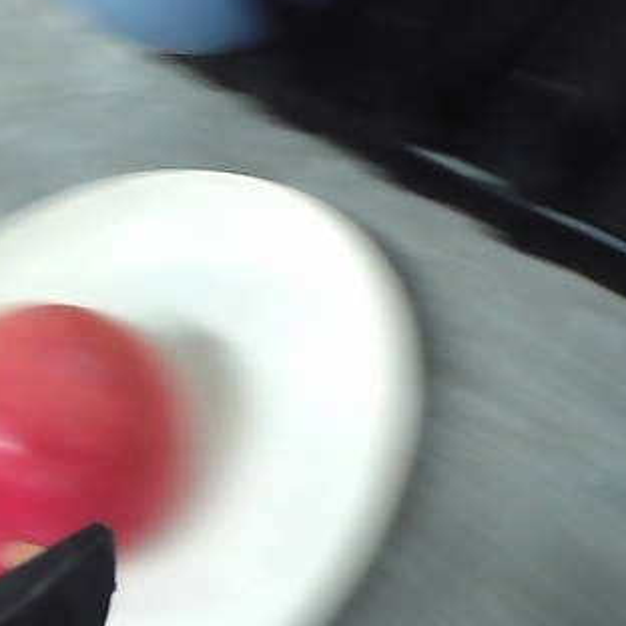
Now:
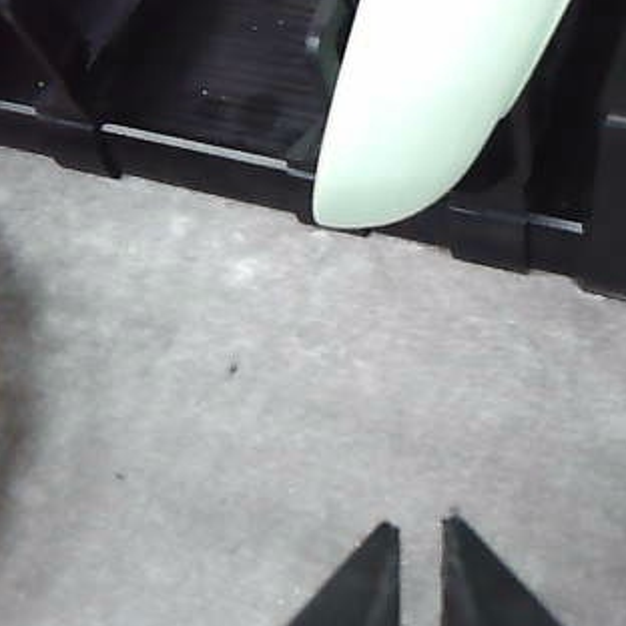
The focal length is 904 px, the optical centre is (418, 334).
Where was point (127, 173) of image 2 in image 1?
[550, 257]
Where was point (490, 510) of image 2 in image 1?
out of view
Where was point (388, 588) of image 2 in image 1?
on the gripper
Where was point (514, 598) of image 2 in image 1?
on the gripper
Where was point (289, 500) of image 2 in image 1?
out of view
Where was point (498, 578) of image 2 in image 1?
on the gripper
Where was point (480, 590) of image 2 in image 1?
on the gripper
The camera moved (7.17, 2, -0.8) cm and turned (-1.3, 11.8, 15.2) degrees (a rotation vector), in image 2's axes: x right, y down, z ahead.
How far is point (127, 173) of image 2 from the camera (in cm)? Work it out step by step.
In image 1: (550, 257)
Lens distortion: small
Corrected for the turn = (550, 257) rotated by (1.3, -11.8, -15.2) degrees = (338, 230)
Parallax in x = 338 − 127 = 211 px
Pixels from centre = 338 − 418 = -80 px
Depth = (focal length × move right − pixels from centre × move ahead) / parallax = (904 × 7.17 − (-80) × (-0.8)) / 211 = (6481.68 − 64) / 211 = 6417.68 / 211 = 30.4 cm
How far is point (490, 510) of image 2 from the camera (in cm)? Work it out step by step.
In image 1: out of view, so can't triangulate
Depth by eye ≈ 23.6 cm
